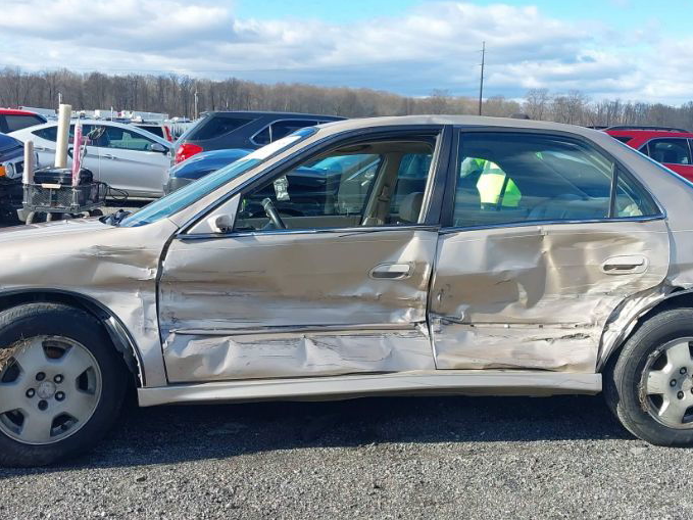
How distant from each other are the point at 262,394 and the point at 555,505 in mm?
1415

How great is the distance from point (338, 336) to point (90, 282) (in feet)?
3.91

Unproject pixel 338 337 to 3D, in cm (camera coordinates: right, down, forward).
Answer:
(-4, 38, 433)

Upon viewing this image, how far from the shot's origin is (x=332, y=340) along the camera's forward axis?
14.2 ft

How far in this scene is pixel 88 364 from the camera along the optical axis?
13.7 ft

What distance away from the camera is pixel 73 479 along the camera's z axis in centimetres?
408

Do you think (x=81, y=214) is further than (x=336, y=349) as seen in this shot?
Yes

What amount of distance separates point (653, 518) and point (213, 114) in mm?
12362

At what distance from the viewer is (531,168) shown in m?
4.66

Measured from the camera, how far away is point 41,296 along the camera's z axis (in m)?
4.21

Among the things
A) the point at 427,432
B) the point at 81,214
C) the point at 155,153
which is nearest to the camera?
the point at 427,432

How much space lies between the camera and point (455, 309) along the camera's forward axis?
4.41 m

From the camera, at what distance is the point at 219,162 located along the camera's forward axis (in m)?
11.4

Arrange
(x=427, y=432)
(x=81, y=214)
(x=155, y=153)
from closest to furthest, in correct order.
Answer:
(x=427, y=432), (x=81, y=214), (x=155, y=153)

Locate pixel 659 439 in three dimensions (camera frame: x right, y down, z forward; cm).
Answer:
(160, 92, 450)

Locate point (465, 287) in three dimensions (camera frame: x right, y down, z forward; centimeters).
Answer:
(59, 14, 439)

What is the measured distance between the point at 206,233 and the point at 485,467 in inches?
68.6

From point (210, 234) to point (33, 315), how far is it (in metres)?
0.87

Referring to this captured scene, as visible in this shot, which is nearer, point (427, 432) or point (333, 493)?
point (333, 493)

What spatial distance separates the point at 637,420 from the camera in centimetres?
448

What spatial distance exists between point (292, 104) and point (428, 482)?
56702 millimetres

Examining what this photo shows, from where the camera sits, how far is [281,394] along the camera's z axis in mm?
4210

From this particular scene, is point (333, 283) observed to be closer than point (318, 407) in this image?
Yes
